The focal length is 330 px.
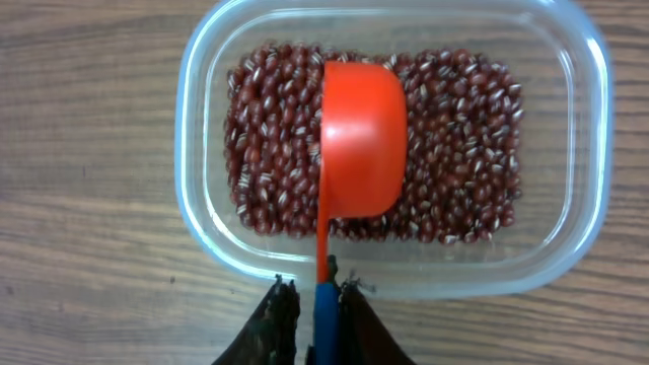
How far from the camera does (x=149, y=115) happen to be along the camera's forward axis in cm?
20.3

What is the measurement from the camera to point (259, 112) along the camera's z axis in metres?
0.147

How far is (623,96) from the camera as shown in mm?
183

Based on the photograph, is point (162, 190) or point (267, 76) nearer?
point (267, 76)

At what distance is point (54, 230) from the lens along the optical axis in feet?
0.680

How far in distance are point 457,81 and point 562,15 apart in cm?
9.4

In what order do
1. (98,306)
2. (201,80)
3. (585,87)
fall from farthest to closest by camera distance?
1. (98,306)
2. (585,87)
3. (201,80)

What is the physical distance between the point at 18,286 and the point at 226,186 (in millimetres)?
152

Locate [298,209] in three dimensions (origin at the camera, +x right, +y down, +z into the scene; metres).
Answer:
(-0.011, 0.013, 0.153)

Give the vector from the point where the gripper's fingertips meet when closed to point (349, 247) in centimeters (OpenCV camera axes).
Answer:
(1.6, 0.4, 9.9)

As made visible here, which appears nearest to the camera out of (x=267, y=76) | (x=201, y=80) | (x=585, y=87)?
(x=201, y=80)

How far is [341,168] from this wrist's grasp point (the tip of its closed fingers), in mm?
45

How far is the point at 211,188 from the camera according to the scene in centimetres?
19.8

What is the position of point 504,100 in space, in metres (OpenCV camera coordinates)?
(0.083, -0.037, 0.149)

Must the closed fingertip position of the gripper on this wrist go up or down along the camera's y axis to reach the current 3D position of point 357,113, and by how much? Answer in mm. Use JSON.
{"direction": "up", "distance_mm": 59}

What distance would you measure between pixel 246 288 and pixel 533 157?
7.22 inches

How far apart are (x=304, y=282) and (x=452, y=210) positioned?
0.094m

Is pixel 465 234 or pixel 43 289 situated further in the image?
pixel 43 289

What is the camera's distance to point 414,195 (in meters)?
0.161

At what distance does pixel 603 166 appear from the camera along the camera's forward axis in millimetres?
183

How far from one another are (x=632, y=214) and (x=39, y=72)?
0.366m

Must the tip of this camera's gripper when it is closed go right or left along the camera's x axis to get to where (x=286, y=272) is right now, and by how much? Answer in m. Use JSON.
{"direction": "left", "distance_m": 0.021}

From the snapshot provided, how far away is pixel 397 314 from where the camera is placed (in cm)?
19.1

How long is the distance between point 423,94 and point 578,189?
0.359 ft

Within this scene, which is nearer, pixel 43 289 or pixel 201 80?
pixel 201 80

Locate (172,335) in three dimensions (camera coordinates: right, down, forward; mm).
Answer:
(-92, 95, 201)

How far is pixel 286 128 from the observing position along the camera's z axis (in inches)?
5.90
